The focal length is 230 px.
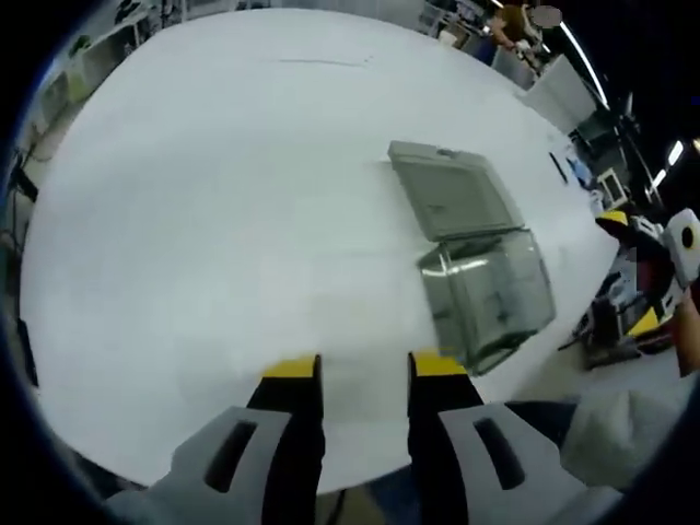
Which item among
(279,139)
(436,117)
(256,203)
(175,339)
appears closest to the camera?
(175,339)

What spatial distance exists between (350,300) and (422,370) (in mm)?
108

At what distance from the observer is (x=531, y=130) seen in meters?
0.543

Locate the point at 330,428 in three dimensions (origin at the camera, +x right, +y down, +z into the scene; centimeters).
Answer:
(-2.3, 13.8, 14.6)

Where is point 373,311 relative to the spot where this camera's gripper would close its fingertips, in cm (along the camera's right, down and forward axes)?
(1.4, -0.3, 6.6)

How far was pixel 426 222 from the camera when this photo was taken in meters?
0.195

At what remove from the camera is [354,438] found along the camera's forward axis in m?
0.148

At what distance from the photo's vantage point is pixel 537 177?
40.0cm

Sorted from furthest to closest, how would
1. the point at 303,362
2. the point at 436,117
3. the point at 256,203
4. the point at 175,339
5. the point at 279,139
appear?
the point at 436,117, the point at 279,139, the point at 256,203, the point at 175,339, the point at 303,362

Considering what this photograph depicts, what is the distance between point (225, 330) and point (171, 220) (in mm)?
114

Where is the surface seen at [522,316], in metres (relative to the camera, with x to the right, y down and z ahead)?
(0.211, 0.081, 0.242)

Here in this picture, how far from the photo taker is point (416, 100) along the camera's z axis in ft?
1.095

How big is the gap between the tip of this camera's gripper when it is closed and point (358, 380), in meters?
0.066

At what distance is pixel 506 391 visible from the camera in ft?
0.661

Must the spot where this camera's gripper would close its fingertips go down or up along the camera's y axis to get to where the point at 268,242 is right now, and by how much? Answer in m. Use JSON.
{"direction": "up", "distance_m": 0.061}

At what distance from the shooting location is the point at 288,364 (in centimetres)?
9.1

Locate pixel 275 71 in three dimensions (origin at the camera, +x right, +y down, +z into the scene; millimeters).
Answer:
(-135, -291, 267)

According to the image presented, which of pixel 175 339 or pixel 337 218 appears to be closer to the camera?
pixel 175 339

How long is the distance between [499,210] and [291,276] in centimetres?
25.7

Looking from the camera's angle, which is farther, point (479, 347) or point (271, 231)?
point (479, 347)

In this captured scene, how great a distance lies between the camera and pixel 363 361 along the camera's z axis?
0.570 feet

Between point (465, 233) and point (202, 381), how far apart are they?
0.838 feet

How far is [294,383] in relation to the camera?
0.258ft

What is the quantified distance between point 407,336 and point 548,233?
365mm

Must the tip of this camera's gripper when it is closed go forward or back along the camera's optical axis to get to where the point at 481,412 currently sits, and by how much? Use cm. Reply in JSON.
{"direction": "back", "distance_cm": 7.3}

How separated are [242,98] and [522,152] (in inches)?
22.73

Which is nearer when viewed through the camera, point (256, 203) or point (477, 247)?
point (256, 203)
